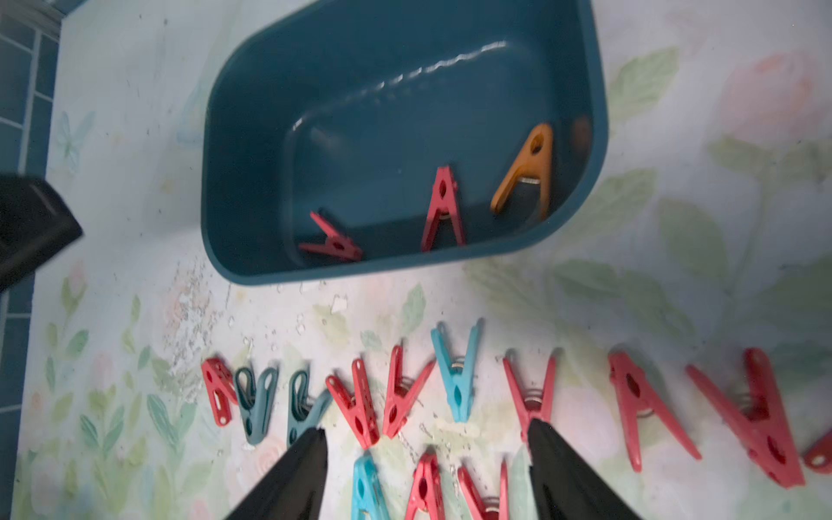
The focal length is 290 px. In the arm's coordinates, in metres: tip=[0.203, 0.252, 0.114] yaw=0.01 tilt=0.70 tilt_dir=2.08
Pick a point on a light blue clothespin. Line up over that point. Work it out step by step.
Light blue clothespin: pixel (457, 376)
Going straight down, the gripper lands at: (480, 374)
Error right in the image ≈ -0.012 m
Error up in the image ≈ 0.000 m
Image right, in the arm's axes = (cos(yaw), sin(yaw)) = (cos(0.01), sin(0.01)) = (1.000, 0.010)
Image up, in the arm's axes = (-sin(yaw), cos(yaw)) = (-0.010, 1.000)
Move = error right × image right + error up × image up = -0.012 × (1.000, 0.010) + 0.000 × (-0.010, 1.000) = (-0.012, 0.000) m
Goal = tip + move = (0.203, 0.252) + (-0.012, 0.000) = (0.191, 0.252) m
Distance to move = √((-0.012)² + 0.000²) = 0.012 m
Lined up already (within 0.02 m)? 0.012 < 0.02, so yes
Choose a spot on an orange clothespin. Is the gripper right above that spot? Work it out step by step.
Orange clothespin: pixel (533, 163)
Going straight down, the gripper lands at: (480, 374)
Error right in the image ≈ 0.037 m
Error up in the image ≈ 0.123 m
Image right, in the arm's axes = (cos(yaw), sin(yaw)) = (cos(0.01), sin(0.01)) = (1.000, 0.010)
Image up, in the arm's axes = (-sin(yaw), cos(yaw)) = (-0.010, 1.000)
Move = error right × image right + error up × image up = 0.037 × (1.000, 0.010) + 0.123 × (-0.010, 1.000) = (0.036, 0.123) m
Goal = tip + move = (0.203, 0.252) + (0.036, 0.123) = (0.239, 0.375) m
Distance to move = √(0.036² + 0.123²) = 0.128 m
Lined up (within 0.02 m)? 0.128 ≥ 0.02, so no
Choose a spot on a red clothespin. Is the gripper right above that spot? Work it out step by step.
Red clothespin: pixel (761, 428)
Going straight down, the gripper lands at: (480, 374)
Error right in the image ≈ 0.134 m
Error up in the image ≈ -0.012 m
Image right, in the arm's axes = (cos(yaw), sin(yaw)) = (cos(0.01), sin(0.01)) = (1.000, 0.010)
Image up, in the arm's axes = (-sin(yaw), cos(yaw)) = (-0.010, 1.000)
Move = error right × image right + error up × image up = 0.134 × (1.000, 0.010) + (-0.012) × (-0.010, 1.000) = (0.134, -0.011) m
Goal = tip + move = (0.203, 0.252) + (0.134, -0.011) = (0.337, 0.241) m
Distance to move = √(0.134² + (-0.011)²) = 0.134 m
Lined up (within 0.02 m)? 0.134 ≥ 0.02, so no
